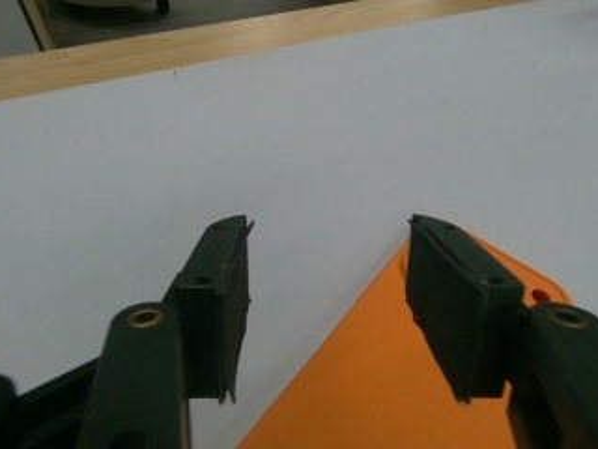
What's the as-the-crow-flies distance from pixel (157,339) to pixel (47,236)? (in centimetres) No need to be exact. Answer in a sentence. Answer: It's about 16 cm.
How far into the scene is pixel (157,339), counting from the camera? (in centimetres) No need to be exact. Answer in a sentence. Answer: Pixel (157,339) sits about 6 cm away.
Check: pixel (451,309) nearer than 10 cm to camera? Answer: Yep.
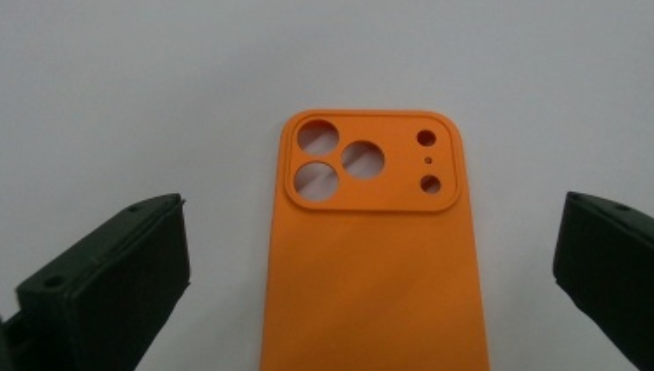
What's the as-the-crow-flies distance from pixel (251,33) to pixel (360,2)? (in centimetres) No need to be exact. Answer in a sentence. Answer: It's about 6 cm.
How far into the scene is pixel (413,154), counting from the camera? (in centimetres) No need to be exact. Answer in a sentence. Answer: Pixel (413,154) sits about 15 cm away.
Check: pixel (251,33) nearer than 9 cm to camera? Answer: Nope.
